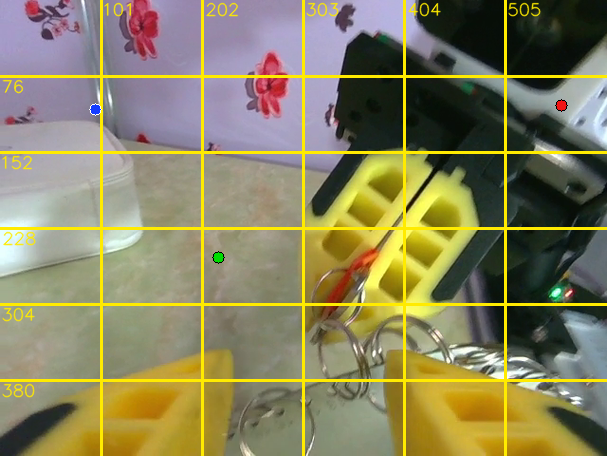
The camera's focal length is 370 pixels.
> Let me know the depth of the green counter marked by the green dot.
16.9 inches
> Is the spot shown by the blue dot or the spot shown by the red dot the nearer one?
the spot shown by the red dot
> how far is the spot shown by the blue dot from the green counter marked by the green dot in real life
22.6 inches
